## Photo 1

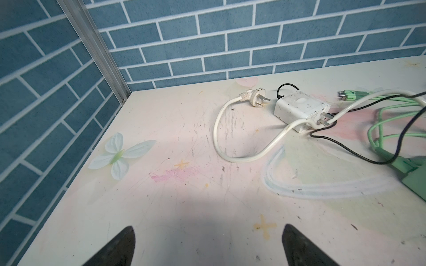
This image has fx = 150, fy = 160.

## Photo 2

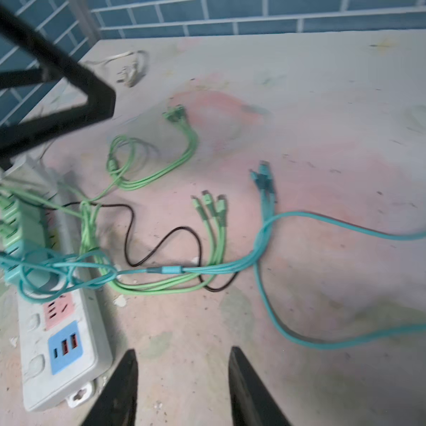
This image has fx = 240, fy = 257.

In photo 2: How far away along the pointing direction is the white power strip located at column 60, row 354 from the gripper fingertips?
9 cm in the pointing direction.
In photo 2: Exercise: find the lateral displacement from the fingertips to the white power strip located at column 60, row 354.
11 cm left.
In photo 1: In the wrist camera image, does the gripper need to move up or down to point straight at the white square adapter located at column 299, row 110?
Up, toward the white square adapter located at column 299, row 110.
